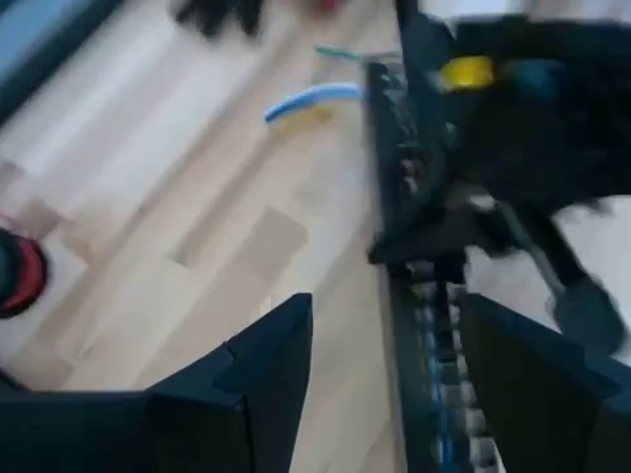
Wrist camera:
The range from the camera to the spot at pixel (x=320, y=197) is 37cm.
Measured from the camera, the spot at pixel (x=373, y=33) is 43cm away.
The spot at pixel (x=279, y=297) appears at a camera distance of 34cm.
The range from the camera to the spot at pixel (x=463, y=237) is 20cm.
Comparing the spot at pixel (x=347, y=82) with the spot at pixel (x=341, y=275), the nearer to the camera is the spot at pixel (x=341, y=275).
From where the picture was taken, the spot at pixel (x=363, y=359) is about 33cm away.
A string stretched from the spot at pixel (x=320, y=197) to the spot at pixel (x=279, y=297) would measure 9cm.
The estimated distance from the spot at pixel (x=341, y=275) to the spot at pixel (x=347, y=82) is 19cm.
